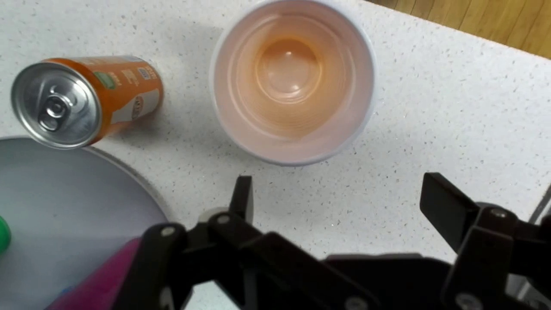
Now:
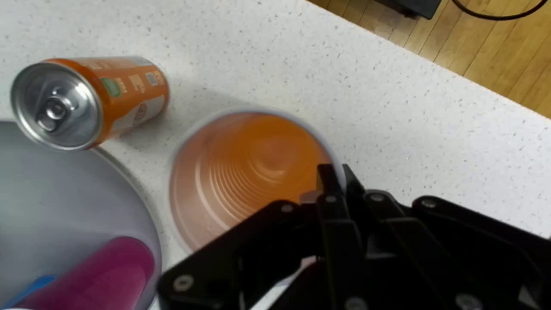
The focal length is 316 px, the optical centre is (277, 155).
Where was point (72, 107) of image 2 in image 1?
[71, 103]
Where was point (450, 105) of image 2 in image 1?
[438, 57]
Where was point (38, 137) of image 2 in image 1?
[41, 138]
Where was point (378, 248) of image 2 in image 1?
on the gripper
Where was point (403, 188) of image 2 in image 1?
[405, 147]
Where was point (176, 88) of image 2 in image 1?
[169, 82]
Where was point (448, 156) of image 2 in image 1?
[444, 108]
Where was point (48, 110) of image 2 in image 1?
[48, 109]
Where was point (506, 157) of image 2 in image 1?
[501, 100]
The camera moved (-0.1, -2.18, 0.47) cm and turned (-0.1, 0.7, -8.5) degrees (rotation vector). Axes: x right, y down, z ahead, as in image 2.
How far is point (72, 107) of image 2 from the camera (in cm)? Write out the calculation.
Same point in image 1: (71, 103)
Lens distortion: small
Without the rotation = (71, 103) rotated by (0.1, -0.7, 8.5) degrees = (76, 72)
Disparity in y = 72 - 107 = -35 px
Pixels from centre = 72 - 155 = -83 px
Depth = (focal length · move down - pixels from centre · move ahead) / disparity = (316 · (-2.18) - (-83) · 0.47) / (-35) = (-688.88 - (-39.01)) / (-35) = -649.87 / (-35) = 18.6 cm
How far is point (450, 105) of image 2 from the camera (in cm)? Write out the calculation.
Same point in image 1: (438, 57)
Lens distortion: small
Without the rotation = (438, 57) rotated by (0.1, -0.7, 8.5) degrees = (446, 81)
Disparity in y = 81 - 105 = -24 px
Pixels from centre = 81 - 155 = -74 px
Depth = (focal length · move down - pixels from centre · move ahead) / disparity = (316 · (-2.18) - (-74) · 0.47) / (-24) = (-688.88 - (-34.78)) / (-24) = -654.1 / (-24) = 27.3 cm
